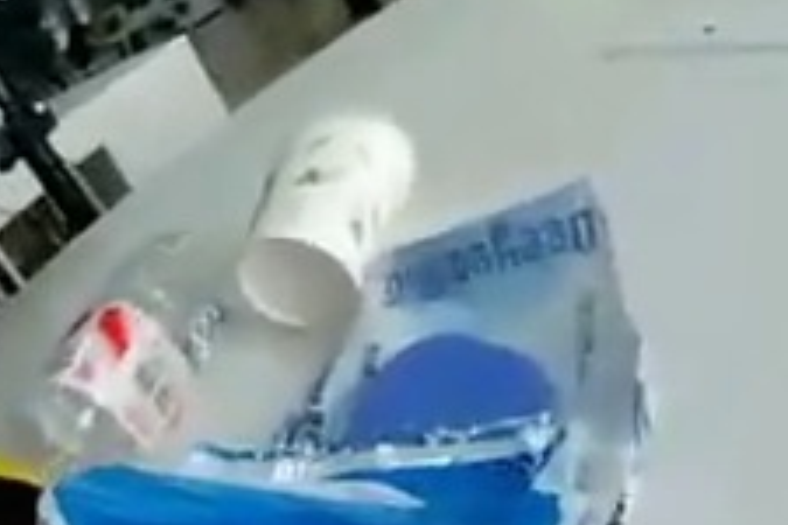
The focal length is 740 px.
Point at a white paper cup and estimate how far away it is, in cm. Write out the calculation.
Position in the image: (341, 183)
Edge pixels: (277, 321), (370, 117)
Apparent size = √((370 − 277)² + (321 − 117)²) = 224 px
True size ≈ 9.9 cm
Depth = focal length × true size / apparent size = 740 × 9.9 / 224 = 32.7 cm
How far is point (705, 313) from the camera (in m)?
0.228
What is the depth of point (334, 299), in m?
0.299
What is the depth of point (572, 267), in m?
0.246
